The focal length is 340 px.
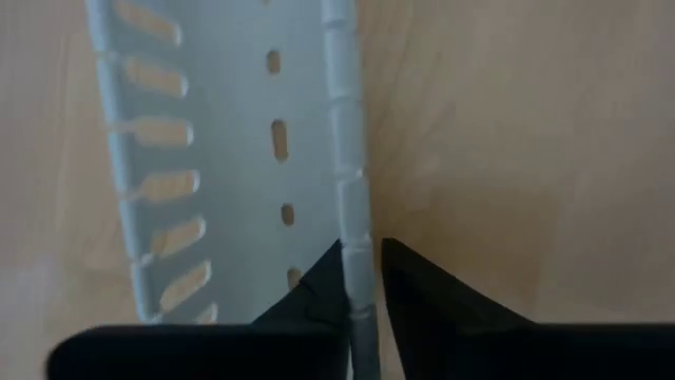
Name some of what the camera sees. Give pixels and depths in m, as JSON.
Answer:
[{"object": "slotted white duct", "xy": [211, 158], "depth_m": 0.116}]

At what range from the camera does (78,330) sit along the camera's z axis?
0.127 m

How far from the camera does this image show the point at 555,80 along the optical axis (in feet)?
0.337

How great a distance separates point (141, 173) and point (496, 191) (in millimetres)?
116

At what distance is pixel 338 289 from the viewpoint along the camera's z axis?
0.071m

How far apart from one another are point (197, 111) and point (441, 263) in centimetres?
9.6

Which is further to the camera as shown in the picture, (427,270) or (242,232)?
(242,232)

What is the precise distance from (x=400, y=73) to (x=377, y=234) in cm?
5.2

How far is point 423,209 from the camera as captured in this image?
111 millimetres

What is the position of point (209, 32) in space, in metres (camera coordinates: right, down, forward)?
(-0.042, -0.052, 0.110)

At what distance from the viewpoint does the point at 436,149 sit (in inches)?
4.25

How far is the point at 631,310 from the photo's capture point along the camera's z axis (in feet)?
0.359

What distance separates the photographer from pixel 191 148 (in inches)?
4.56

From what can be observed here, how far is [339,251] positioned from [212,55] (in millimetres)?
76

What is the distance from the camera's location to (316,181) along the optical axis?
0.114m

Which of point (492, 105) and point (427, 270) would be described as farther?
point (492, 105)

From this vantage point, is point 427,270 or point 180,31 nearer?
point 427,270

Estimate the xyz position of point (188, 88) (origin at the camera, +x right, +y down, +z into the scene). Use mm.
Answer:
(-51, -35, 113)
